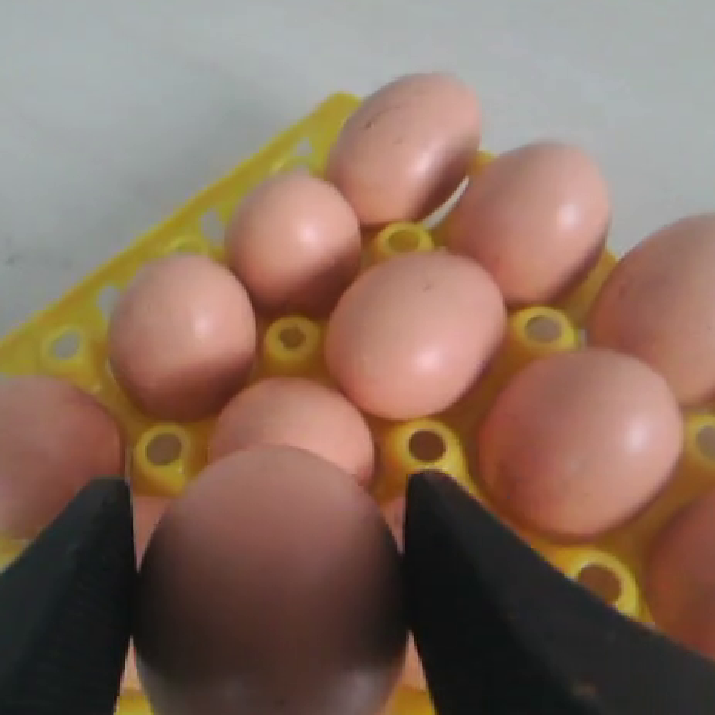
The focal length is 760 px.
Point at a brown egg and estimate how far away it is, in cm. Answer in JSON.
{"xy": [271, 598], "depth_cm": 9.8}
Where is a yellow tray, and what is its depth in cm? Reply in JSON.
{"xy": [62, 343], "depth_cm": 22.8}
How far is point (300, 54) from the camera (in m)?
0.356
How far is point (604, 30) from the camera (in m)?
0.341
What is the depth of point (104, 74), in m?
0.364
